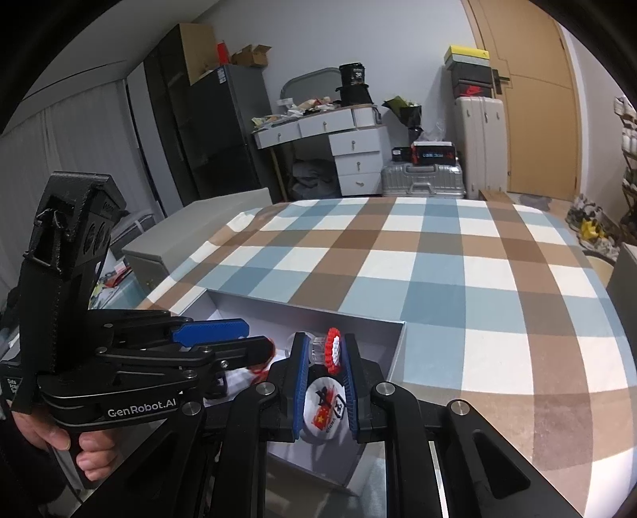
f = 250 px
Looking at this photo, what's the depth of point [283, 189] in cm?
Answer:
Its depth is about 202.0 centimetres.
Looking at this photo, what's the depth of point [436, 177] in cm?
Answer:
Its depth is about 113.6 centimetres.
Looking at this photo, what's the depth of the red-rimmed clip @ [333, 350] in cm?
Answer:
Its depth is about 11.1 centimetres.
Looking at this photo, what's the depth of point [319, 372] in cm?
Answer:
Its depth is about 14.8 centimetres.
